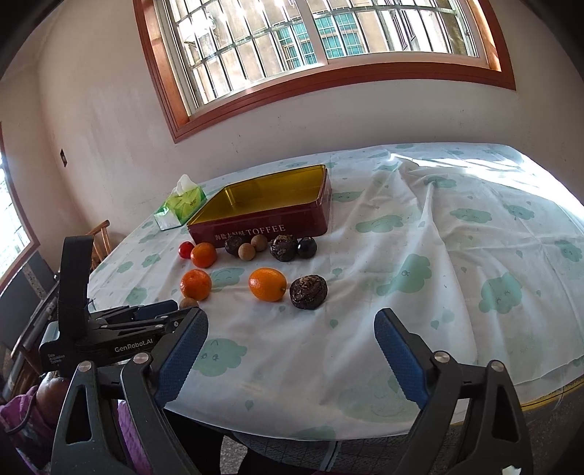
Operator: Compare the depth of the orange seen at (266, 282) and the small brown nut seen at (246, 251); which is closer to the camera?
Robot: the orange
Operator: Am I right that the orange seen at (266, 282) is wider than 6 cm? Reply YES or NO.
Robot: NO
